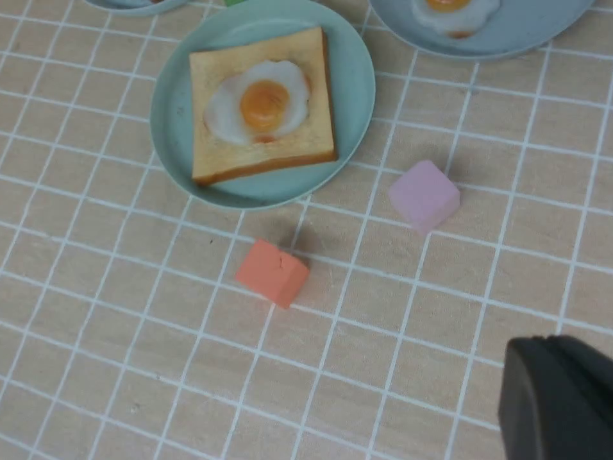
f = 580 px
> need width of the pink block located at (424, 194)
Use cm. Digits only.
3.9
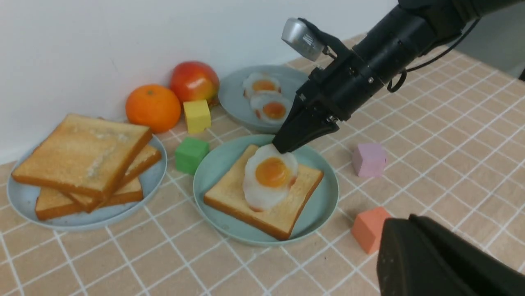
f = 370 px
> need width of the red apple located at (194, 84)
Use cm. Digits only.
7.6
